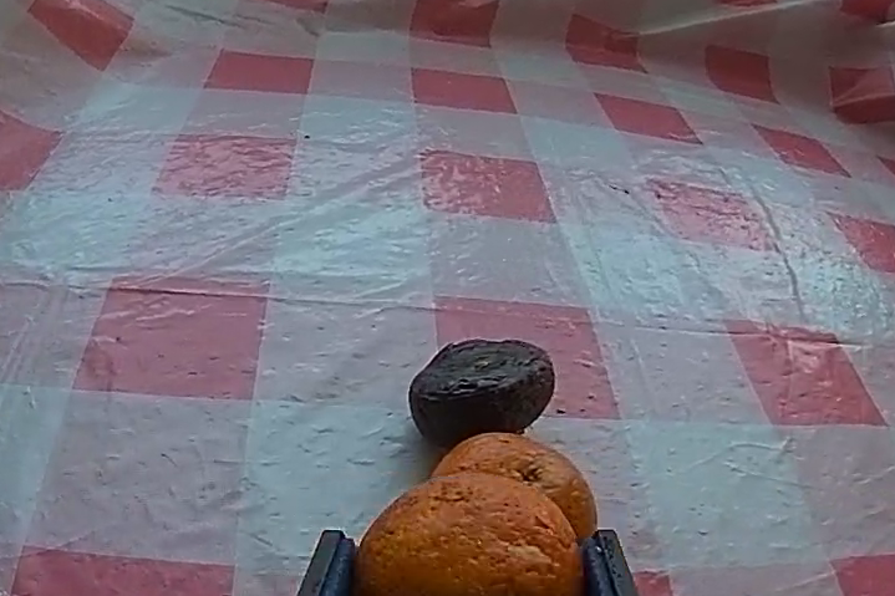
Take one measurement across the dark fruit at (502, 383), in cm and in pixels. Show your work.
Actual span: about 4.0 cm
Edge pixels: (410, 403), (554, 373)
Span in the image = sqrt((554 - 410)^2 + (403 - 373)^2) = 147 px
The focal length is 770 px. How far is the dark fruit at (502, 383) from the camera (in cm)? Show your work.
Distance from the camera = focal length * actual span / span in the image = 770 * 4.0 / 147 = 21.0 cm
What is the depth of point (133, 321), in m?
0.235
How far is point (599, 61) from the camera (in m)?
0.506
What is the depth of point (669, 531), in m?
0.212
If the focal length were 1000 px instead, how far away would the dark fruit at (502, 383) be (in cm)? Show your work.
Distance from the camera = focal length * actual span / span in the image = 1000 * 4.0 / 147 = 27.2 cm
